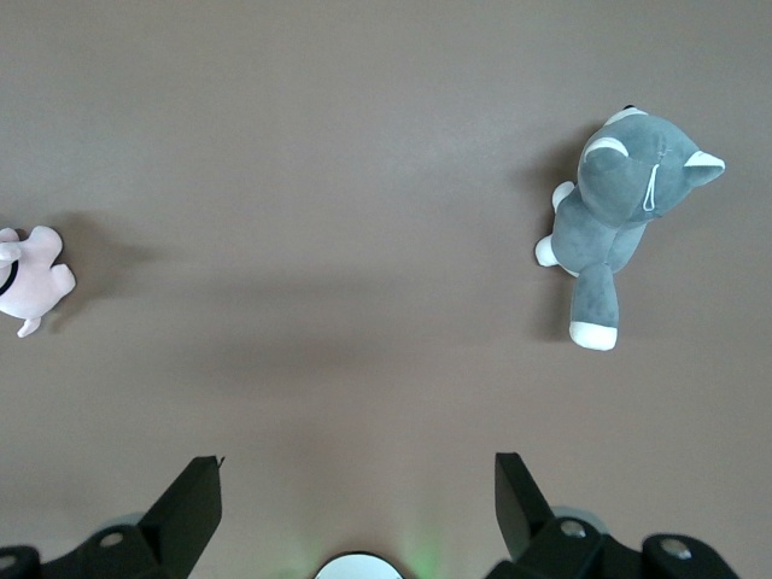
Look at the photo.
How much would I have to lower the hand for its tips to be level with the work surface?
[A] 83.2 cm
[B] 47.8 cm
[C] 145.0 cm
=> B
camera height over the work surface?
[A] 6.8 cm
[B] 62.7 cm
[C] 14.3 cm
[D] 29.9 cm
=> B
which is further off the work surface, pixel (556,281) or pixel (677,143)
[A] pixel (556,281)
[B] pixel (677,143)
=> B
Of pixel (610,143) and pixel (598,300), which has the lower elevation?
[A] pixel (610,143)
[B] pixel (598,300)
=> B
